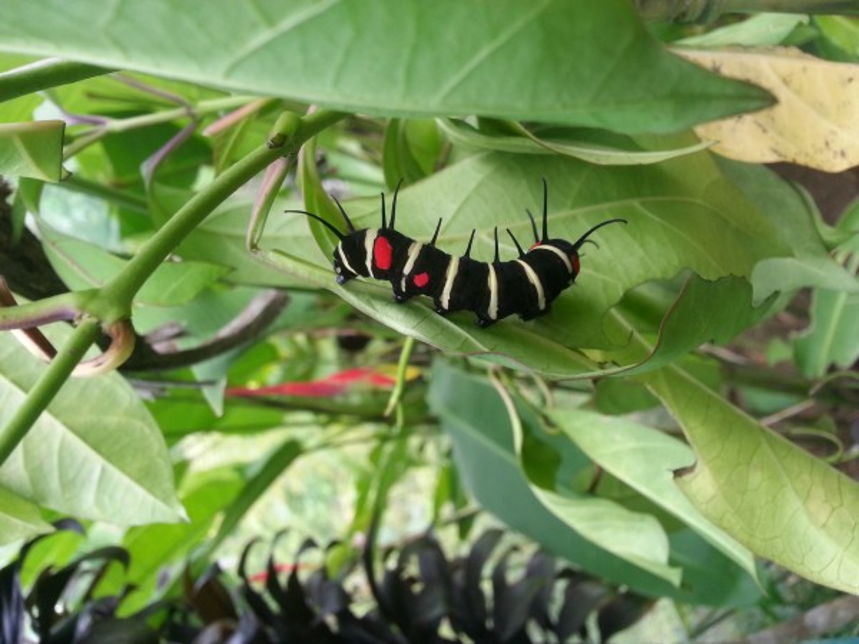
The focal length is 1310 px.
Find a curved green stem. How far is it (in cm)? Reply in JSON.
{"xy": [199, 211], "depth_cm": 15.6}
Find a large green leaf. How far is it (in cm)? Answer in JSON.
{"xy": [580, 201], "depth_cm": 19.0}
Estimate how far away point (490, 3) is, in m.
0.127
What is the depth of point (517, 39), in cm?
12.7
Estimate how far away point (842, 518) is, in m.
0.181
